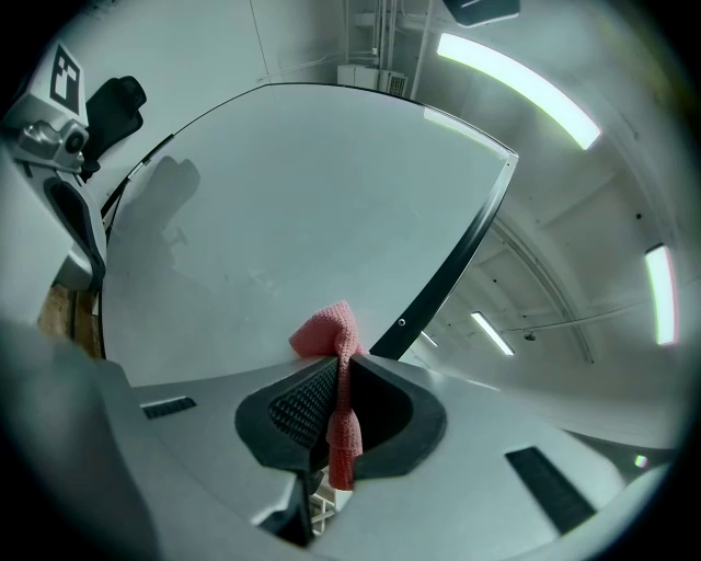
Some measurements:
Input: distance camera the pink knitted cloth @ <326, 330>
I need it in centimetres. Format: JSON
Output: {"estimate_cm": 11.1}
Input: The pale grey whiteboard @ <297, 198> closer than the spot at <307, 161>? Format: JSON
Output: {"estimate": true}
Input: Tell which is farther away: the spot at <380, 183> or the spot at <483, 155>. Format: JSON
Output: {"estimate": "spot at <483, 155>"}
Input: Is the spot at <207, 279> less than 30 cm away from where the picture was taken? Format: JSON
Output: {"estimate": true}
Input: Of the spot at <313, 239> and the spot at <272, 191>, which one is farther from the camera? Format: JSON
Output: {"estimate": "spot at <272, 191>"}
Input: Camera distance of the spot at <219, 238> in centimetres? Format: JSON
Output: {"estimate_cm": 16.6}
